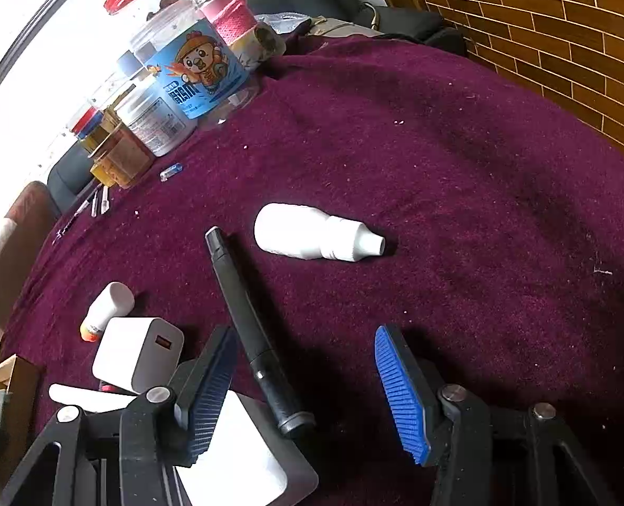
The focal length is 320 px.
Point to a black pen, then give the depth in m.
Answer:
(253,324), 0.146 m

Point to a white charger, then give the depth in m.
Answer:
[137, 352], 0.152 m

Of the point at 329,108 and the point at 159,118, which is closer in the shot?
the point at 329,108

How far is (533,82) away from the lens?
2.020 ft

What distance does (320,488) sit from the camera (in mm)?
99

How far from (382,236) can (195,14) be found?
1.138 ft

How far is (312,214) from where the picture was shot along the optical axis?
156mm

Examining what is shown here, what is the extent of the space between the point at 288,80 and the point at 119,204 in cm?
29.4

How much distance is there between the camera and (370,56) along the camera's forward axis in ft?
0.786

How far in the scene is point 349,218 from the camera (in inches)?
6.84

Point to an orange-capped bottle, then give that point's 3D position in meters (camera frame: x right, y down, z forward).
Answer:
(109, 308), at (-0.153, 0.043, 0.208)

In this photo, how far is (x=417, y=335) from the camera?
4.70 inches

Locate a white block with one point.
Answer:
(243, 471)

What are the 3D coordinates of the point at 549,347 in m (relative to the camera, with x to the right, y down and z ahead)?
(0.084, 0.034, 0.089)

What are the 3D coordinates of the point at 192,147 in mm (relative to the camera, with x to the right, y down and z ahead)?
(-150, -132, 372)

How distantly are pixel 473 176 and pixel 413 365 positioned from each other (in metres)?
0.106

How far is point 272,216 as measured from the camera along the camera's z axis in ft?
0.537

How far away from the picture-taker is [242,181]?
256mm

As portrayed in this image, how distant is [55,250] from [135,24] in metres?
0.478

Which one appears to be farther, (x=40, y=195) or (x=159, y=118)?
(x=40, y=195)

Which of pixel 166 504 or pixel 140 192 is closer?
pixel 166 504

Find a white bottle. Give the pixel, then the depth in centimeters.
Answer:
(316, 232), 15.3 centimeters
